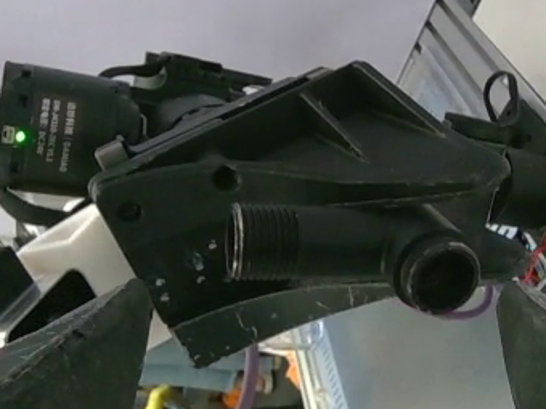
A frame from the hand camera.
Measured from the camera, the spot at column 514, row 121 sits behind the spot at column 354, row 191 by 371mm.
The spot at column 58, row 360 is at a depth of 102mm.
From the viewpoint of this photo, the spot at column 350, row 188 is 170mm away.
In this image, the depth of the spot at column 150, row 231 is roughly 200mm.
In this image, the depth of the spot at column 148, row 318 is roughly 149mm.
